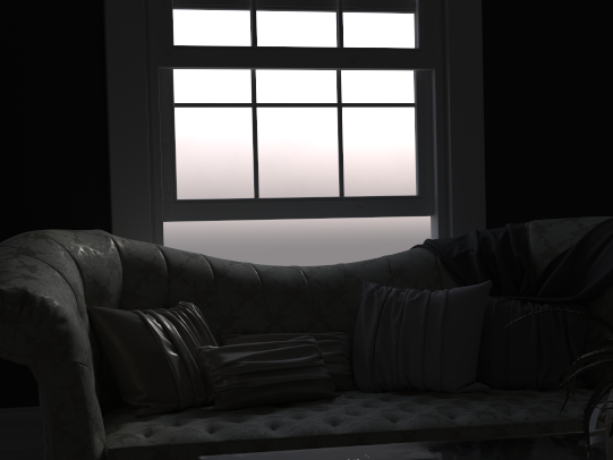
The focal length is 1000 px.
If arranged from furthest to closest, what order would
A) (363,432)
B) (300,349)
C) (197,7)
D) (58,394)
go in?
(197,7)
(300,349)
(363,432)
(58,394)

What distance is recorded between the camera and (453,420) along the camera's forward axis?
11.3 ft

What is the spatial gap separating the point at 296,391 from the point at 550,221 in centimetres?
147

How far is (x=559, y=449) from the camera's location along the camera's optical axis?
226cm

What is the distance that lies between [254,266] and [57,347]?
4.66ft

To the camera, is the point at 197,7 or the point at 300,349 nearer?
the point at 300,349

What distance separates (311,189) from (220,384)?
1.57 meters

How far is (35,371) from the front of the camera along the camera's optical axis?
3036 millimetres

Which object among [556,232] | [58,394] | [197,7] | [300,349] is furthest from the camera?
[197,7]

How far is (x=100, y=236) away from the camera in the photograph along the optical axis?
400 cm

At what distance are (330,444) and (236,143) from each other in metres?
1.99

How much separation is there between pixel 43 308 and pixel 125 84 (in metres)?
1.83

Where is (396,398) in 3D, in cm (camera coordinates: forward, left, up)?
(385, -34, -65)

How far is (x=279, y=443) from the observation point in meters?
3.24

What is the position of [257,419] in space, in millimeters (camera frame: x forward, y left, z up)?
(3396, 166, -647)

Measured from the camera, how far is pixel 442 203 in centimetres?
503

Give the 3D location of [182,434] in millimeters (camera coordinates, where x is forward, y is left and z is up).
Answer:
(3217, 401, -664)

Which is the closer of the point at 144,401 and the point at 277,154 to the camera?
the point at 144,401

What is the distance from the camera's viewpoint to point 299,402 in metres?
3.75

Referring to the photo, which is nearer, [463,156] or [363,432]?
[363,432]

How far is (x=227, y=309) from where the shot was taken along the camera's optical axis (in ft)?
13.6

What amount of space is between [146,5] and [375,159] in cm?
133

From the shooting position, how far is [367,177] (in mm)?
5023
